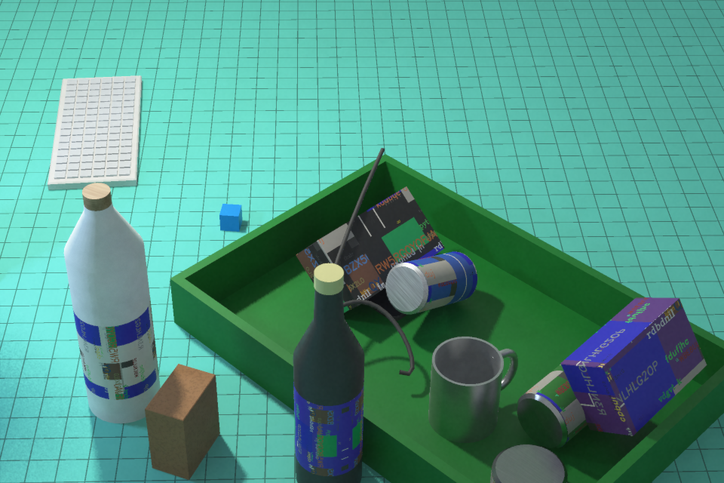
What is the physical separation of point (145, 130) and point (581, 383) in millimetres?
894

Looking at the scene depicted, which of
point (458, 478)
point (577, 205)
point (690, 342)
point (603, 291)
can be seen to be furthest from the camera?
point (577, 205)

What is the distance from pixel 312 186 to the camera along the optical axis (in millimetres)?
1919

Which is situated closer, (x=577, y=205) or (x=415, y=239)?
(x=415, y=239)

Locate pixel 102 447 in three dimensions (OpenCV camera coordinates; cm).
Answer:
(-30.4, 24.2, 150.1)

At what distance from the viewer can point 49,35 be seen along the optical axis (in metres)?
2.266

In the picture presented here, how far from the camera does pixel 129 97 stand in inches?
81.75

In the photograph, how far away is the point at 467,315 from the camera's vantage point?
1.691 metres

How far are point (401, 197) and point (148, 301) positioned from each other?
410 mm

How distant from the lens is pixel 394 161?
1.844 m

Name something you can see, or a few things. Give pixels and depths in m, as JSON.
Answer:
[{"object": "box", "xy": [182, 421], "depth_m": 1.404}, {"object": "bottle", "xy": [111, 310], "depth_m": 1.422}]

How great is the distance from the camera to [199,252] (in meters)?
1.791

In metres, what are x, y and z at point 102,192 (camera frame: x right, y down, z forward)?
(-0.278, -0.053, 1.373)

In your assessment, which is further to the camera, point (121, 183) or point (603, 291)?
point (121, 183)

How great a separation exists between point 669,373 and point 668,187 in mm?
525

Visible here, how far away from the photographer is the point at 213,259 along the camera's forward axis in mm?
1660

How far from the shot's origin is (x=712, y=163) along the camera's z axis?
198.4 centimetres

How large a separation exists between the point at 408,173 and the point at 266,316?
30.6cm
